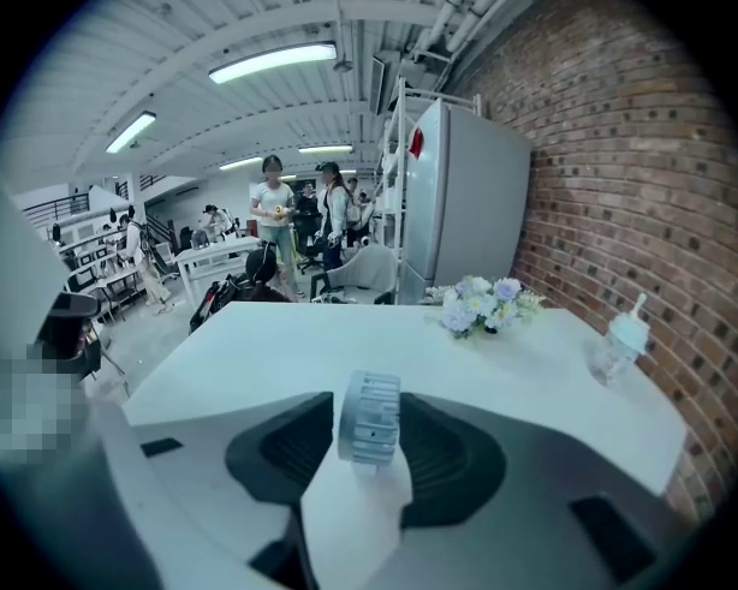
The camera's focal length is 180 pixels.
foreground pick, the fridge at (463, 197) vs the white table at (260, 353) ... white table
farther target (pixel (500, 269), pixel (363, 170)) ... pixel (363, 170)
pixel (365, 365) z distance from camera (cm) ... 29.7
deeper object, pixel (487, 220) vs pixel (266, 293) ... pixel (266, 293)
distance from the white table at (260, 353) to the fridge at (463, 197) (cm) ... 94.0
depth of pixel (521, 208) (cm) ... 74.0
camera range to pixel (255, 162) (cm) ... 381.7
